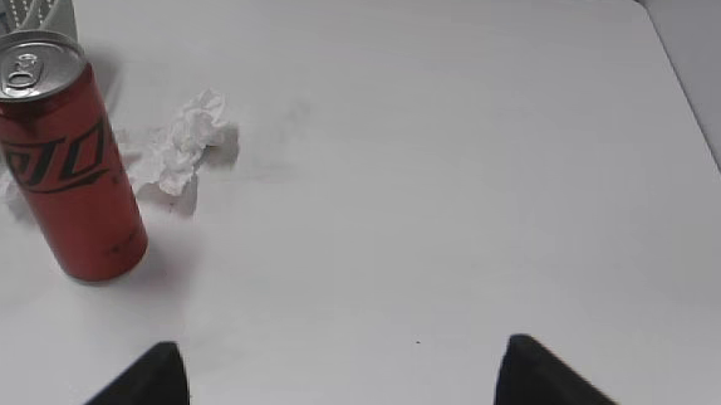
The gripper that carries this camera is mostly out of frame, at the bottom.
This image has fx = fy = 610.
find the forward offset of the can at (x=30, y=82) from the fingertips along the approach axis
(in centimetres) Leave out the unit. 19.6
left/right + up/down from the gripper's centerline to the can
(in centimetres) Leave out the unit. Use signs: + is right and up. [-14.0, +3.0]
